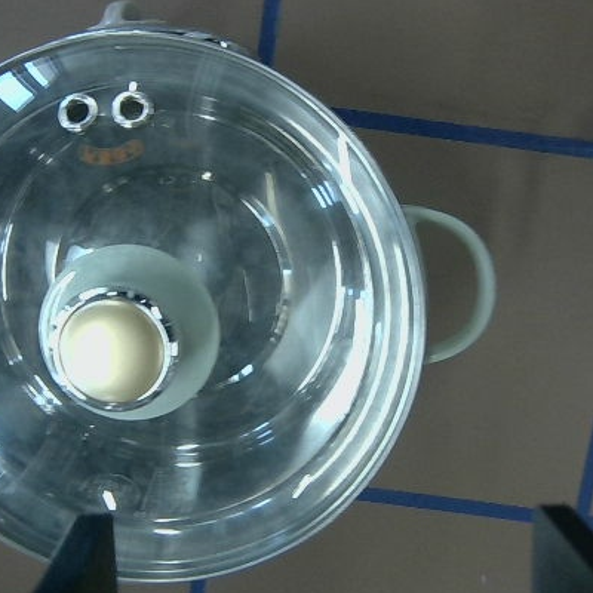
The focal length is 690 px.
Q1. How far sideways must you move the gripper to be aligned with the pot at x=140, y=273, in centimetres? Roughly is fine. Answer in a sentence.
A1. Measured left/right from the fingertips, the pot at x=140, y=273 sits 6 centimetres left.

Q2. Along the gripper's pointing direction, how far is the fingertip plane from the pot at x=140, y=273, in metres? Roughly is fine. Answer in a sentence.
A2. The fingertips would come level with the pot at x=140, y=273 after a forward move of 0.11 metres.

